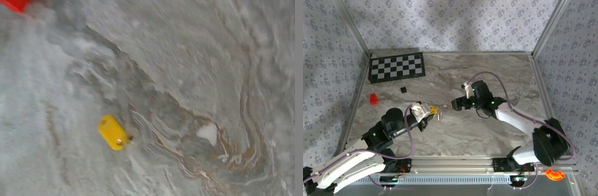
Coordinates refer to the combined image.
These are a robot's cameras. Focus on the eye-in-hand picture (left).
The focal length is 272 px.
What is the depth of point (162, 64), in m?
0.298
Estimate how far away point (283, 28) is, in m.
0.255
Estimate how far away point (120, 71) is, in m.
0.319
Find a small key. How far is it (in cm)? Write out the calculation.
Position in the image: (113, 132)
Opposite edges: (104, 138), (121, 126)
Apparent size = √((121 − 104)² + (138 − 126)²) = 21 px
Actual size ≈ 2.3 cm
Distance from the camera = focal length × actual size / apparent size = 272 × 2.3 / 21 = 29.8 cm
